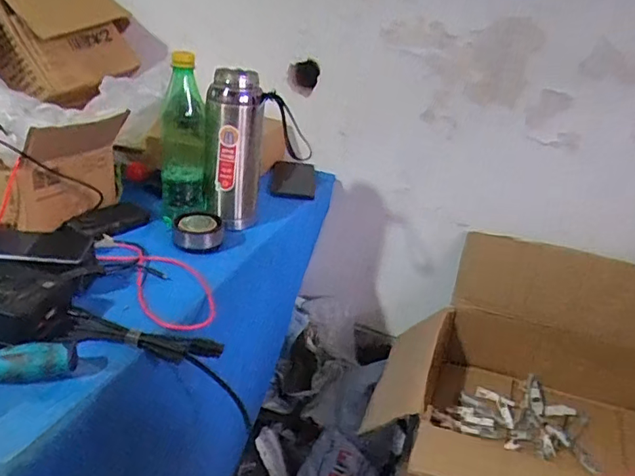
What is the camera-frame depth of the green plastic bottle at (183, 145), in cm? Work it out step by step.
Opposite edges: (183, 50), (183, 214)
Real size parallel to the image plane ~ 22.7 cm
Size in pixels = 214 - 50 = 164 px
Focal length ~ 520 px
Distance = focal length * real size / size in pixels = 520 * 22.7 / 164 = 72.0 cm
